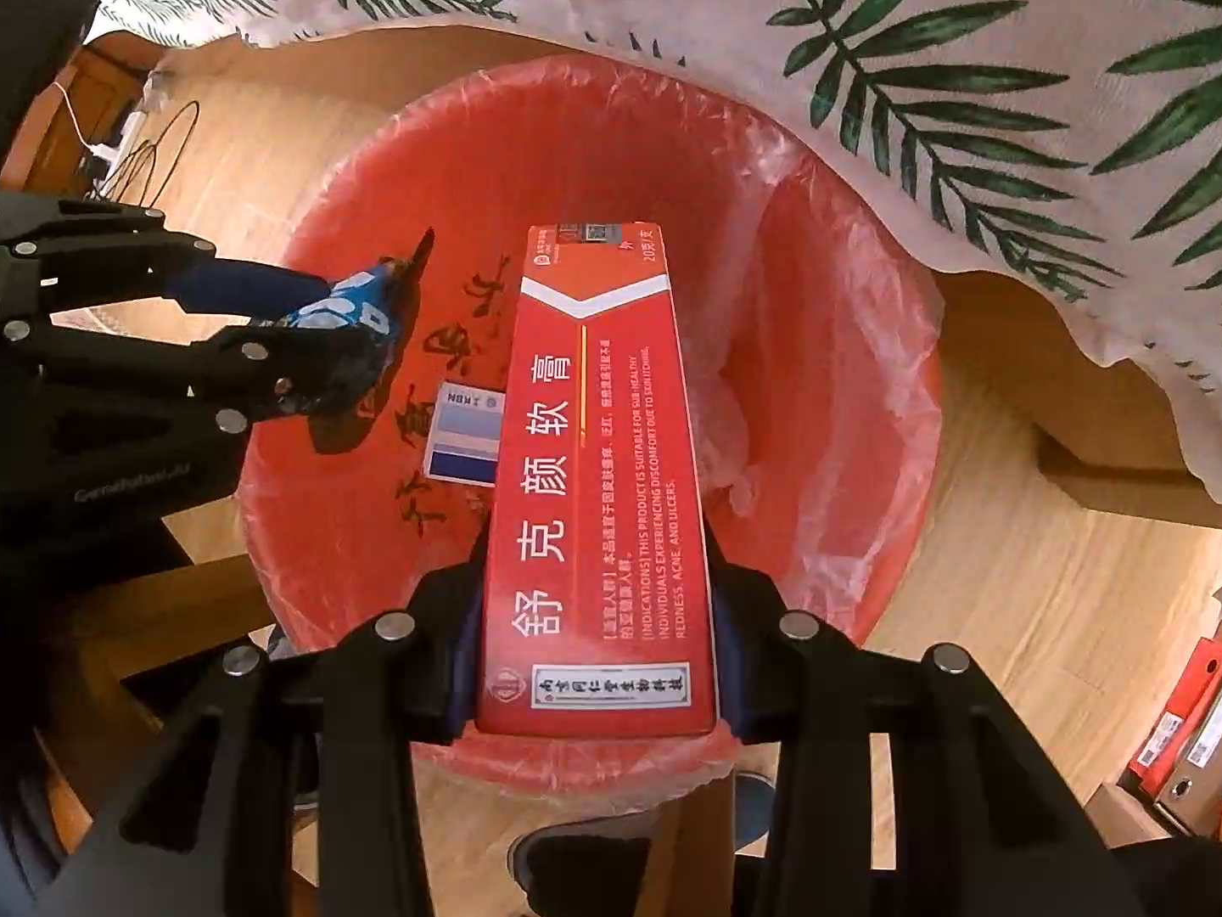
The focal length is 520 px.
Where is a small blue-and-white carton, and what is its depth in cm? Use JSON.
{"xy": [464, 444], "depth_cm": 34.8}
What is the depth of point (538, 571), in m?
0.091
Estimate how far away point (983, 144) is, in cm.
8.1
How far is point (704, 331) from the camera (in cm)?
34.8
